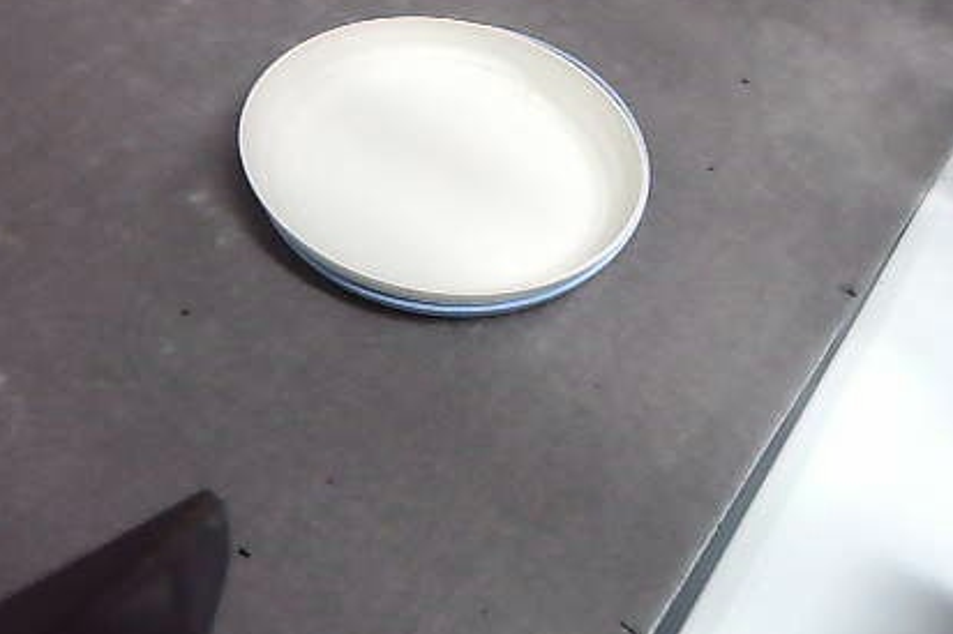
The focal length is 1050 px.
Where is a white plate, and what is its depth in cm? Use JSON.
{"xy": [441, 160], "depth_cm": 55.7}
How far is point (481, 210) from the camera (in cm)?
54.0
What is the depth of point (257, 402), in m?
0.463
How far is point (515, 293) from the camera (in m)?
0.500
